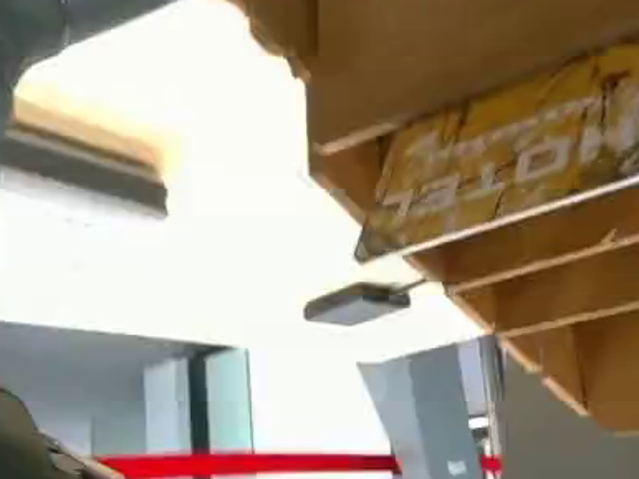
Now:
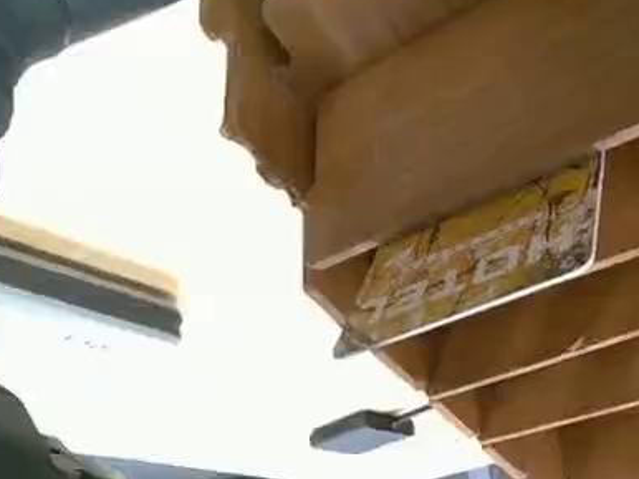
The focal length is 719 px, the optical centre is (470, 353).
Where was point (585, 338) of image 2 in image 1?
[618, 230]
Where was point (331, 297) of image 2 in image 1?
[346, 189]
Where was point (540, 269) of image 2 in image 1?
[597, 169]
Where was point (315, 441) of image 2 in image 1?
[307, 314]
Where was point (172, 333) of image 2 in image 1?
[157, 209]
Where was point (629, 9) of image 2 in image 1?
out of view
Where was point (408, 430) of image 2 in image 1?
[404, 301]
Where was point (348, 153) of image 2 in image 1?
[357, 14]
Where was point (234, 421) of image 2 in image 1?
[226, 296]
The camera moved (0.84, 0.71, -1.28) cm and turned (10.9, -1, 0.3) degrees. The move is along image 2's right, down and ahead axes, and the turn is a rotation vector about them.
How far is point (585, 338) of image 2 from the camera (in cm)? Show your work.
Match in image 1: (618, 230)
Lens distortion: small
Without the rotation = (618, 230) rotated by (-10.9, 1, -0.3) degrees = (629, 367)
Parallax in x = 629 - 585 = 44 px
Pixels from centre = 629 - 470 = 159 px
Depth = (focal length * move right - pixels from centre * move ahead) / parallax = (719 * 0.84 - 159 * (-1.28)) / 44 = (603.96 - (-203.52)) / 44 = 807.48 / 44 = 18.4 cm
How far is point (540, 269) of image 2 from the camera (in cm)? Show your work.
Match in image 1: (597, 169)
Lens distortion: small
Without the rotation = (597, 169) rotated by (-10.9, 1, -0.3) degrees = (605, 309)
Parallax in x = 605 - 540 = 65 px
Pixels from centre = 605 - 470 = 135 px
Depth = (focal length * move right - pixels from centre * move ahead) / parallax = (719 * 0.84 - 135 * (-1.28)) / 65 = (603.96 - (-172.8)) / 65 = 776.76 / 65 = 12.0 cm
